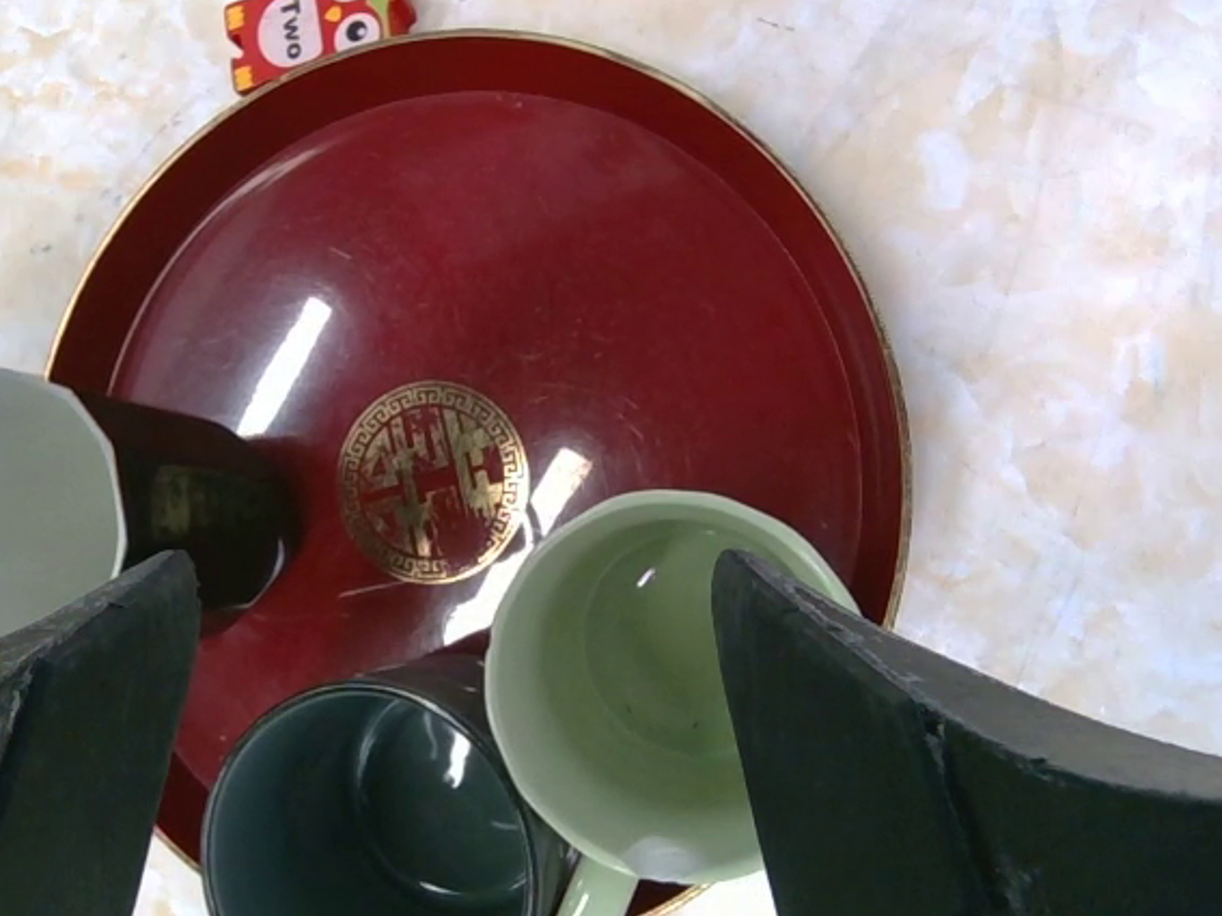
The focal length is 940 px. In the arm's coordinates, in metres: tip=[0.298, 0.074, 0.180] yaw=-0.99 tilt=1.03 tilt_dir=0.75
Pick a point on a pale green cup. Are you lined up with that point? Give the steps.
Pale green cup: at (628, 587)
Going straight down, the gripper lands at: (554, 574)
Error right in the picture: about 0.010 m
Error up in the picture: about -0.003 m
Picture right, in the arm's axes = (cos(yaw), sin(yaw)) = (cos(-0.99), sin(-0.99)) = (0.549, -0.836)
Picture up, in the arm's axes = (-sin(yaw), cos(yaw)) = (0.836, 0.549)
Move = error right * picture right + error up * picture up = 0.010 * (0.549, -0.836) + (-0.003) * (0.836, 0.549) = (0.003, -0.010) m
Goal = tip + move = (0.298, 0.074) + (0.003, -0.010) = (0.301, 0.064) m
Length of the move = sqrt(0.003^2 + (-0.010)^2) = 0.010 m
Lined up (within 0.02 m)? 0.010 < 0.02, so yes
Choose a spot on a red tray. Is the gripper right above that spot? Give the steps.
Red tray: at (475, 270)
Going straight down, the gripper lands at: (554, 574)
Error right in the picture: about -0.042 m
Error up in the picture: about 0.106 m
Picture right, in the arm's axes = (cos(yaw), sin(yaw)) = (cos(-0.99), sin(-0.99)) = (0.549, -0.836)
Picture up, in the arm's axes = (-sin(yaw), cos(yaw)) = (0.836, 0.549)
Move = error right * picture right + error up * picture up = -0.042 * (0.549, -0.836) + 0.106 * (0.836, 0.549) = (0.066, 0.093) m
Goal = tip + move = (0.298, 0.074) + (0.066, 0.093) = (0.364, 0.167) m
Length of the move = sqrt(0.066^2 + 0.093^2) = 0.114 m
Lined up (within 0.02 m)? 0.114 >= 0.02, so no
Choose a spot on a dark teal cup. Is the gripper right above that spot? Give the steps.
Dark teal cup: at (380, 852)
Going straight down, the gripper lands at: (554, 574)
Error right in the picture: about -0.074 m
Error up in the picture: about -0.090 m
Picture right, in the arm's axes = (cos(yaw), sin(yaw)) = (cos(-0.99), sin(-0.99)) = (0.549, -0.836)
Picture up, in the arm's axes = (-sin(yaw), cos(yaw)) = (0.836, 0.549)
Move = error right * picture right + error up * picture up = -0.074 * (0.549, -0.836) + (-0.090) * (0.836, 0.549) = (-0.116, 0.012) m
Goal = tip + move = (0.298, 0.074) + (-0.116, 0.012) = (0.182, 0.086) m
Length of the move = sqrt((-0.116)^2 + 0.012^2) = 0.117 m
Lined up (within 0.02 m)? 0.117 >= 0.02, so no
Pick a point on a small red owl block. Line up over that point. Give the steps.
Small red owl block: at (328, 7)
Going straight down, the gripper lands at: (554, 574)
Error right in the picture: about -0.092 m
Error up in the picture: about 0.205 m
Picture right, in the arm's axes = (cos(yaw), sin(yaw)) = (cos(-0.99), sin(-0.99)) = (0.549, -0.836)
Picture up, in the arm's axes = (-sin(yaw), cos(yaw)) = (0.836, 0.549)
Move = error right * picture right + error up * picture up = -0.092 * (0.549, -0.836) + 0.205 * (0.836, 0.549) = (0.121, 0.189) m
Goal = tip + move = (0.298, 0.074) + (0.121, 0.189) = (0.419, 0.263) m
Length of the move = sqrt(0.121^2 + 0.189^2) = 0.224 m
Lined up already (within 0.02 m)? 0.224 >= 0.02, so no
